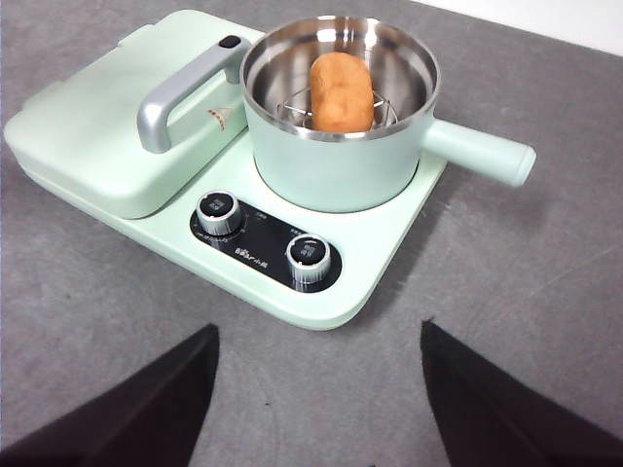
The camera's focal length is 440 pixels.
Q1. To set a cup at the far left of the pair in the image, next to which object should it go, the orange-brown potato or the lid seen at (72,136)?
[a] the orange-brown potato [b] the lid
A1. [b] the lid

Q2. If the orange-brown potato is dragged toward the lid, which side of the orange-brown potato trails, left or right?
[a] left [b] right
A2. [b] right

